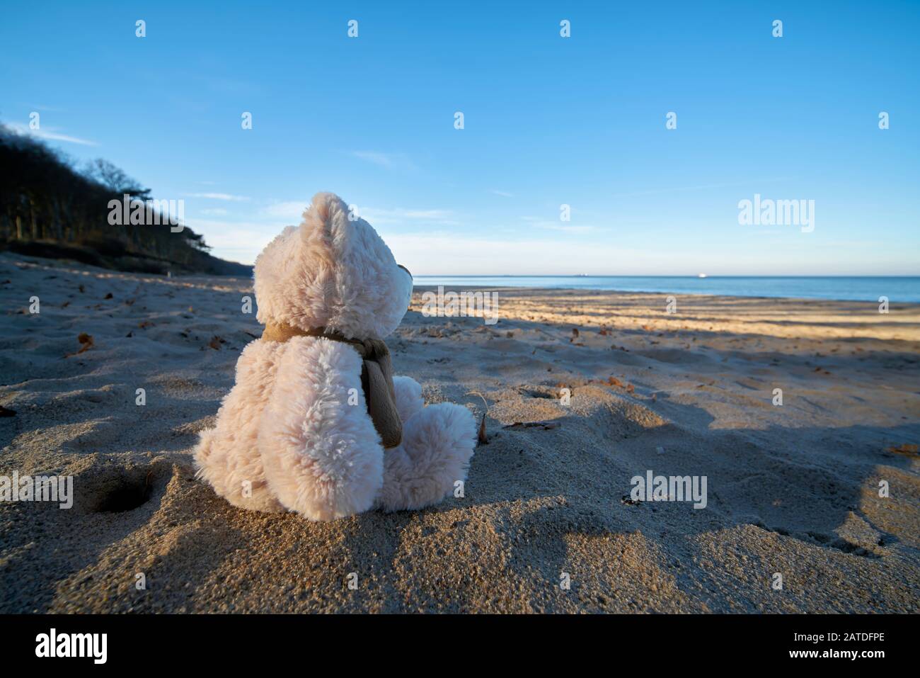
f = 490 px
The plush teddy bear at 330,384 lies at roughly 0.388 m from the camera.
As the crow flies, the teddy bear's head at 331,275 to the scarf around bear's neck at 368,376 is 0.092 m.
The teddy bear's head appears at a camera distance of 0.415 m.
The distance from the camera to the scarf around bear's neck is 0.424 m.
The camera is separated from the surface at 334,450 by 0.374 m.
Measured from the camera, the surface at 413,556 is 0.403 m away.
